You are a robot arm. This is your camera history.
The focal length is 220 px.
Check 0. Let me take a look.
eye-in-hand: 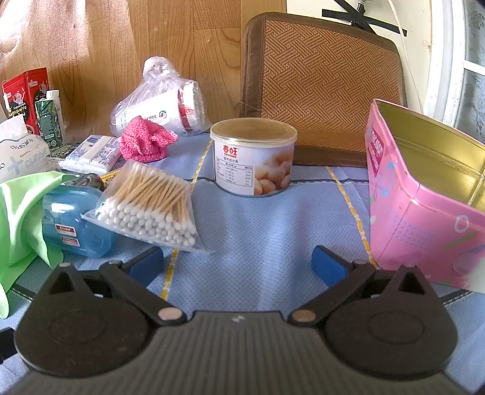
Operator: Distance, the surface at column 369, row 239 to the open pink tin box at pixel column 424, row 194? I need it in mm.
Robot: Approx. 67 mm.
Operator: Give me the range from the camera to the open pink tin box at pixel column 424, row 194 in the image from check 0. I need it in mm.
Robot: Approx. 91 mm.
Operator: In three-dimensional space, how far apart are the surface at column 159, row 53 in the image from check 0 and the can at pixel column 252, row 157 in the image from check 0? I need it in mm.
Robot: Approx. 323 mm.
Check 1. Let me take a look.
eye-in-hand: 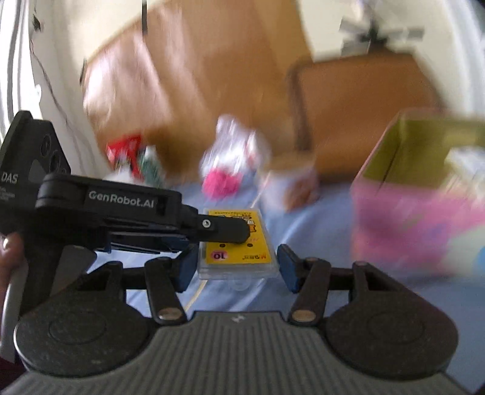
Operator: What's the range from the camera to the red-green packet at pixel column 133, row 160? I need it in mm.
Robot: Approx. 537 mm.
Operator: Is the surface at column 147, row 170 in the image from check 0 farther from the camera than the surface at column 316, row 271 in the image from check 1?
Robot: Yes.
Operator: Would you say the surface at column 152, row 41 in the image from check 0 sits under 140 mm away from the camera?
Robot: No.
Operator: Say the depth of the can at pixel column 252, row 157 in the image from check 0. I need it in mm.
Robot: Approx. 178 mm.
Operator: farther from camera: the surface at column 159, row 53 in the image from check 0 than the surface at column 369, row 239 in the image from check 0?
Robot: Yes.
